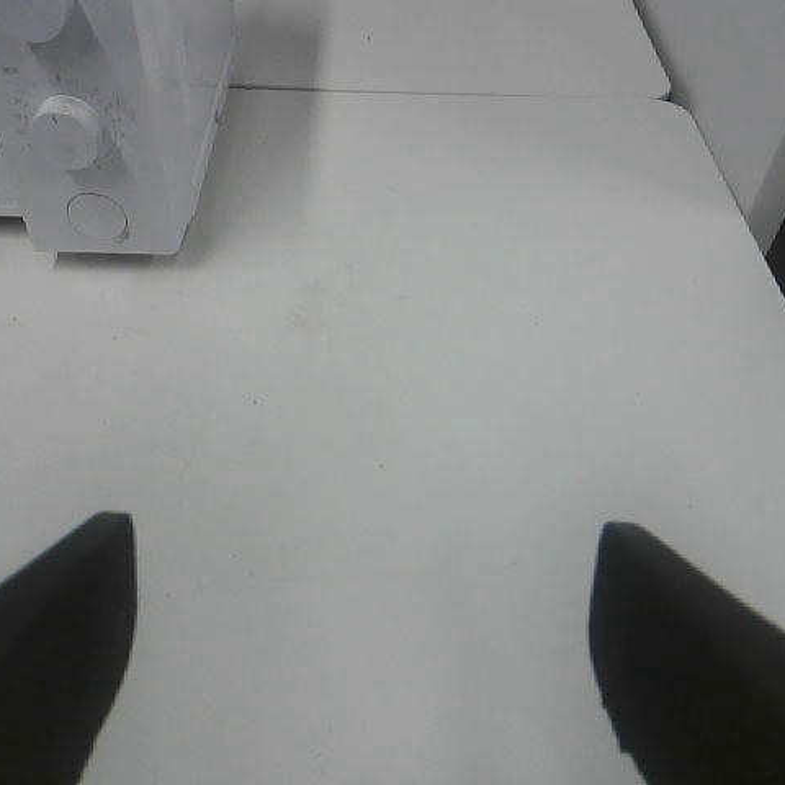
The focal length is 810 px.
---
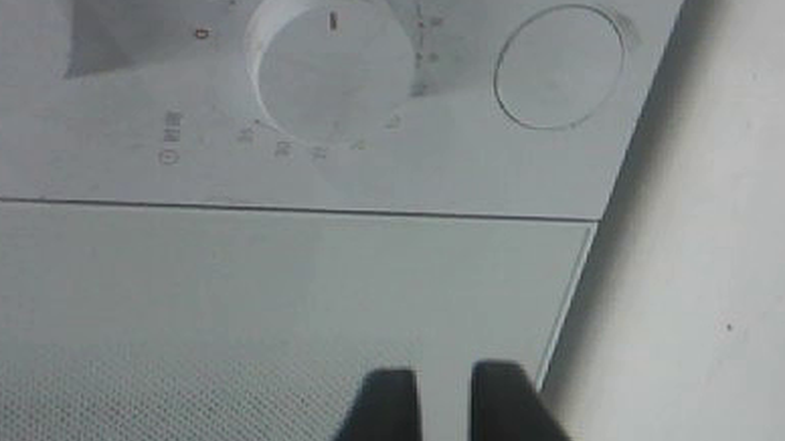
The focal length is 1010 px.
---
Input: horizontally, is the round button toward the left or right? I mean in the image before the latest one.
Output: left
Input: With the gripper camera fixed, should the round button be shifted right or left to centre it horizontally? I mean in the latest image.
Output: left
